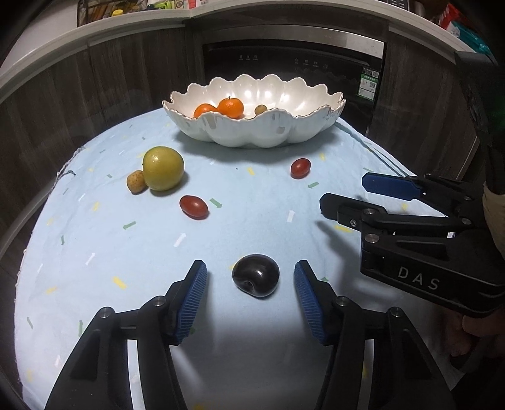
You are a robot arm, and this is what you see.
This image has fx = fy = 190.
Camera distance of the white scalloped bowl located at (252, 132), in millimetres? ~191 millimetres
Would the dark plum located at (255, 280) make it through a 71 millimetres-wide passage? yep
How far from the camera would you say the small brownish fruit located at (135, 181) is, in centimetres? ~18.5 centimetres
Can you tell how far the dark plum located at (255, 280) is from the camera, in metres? ~0.108 metres
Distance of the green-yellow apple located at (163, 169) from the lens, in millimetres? ~170 millimetres
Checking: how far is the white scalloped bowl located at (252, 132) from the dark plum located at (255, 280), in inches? ~5.9 inches
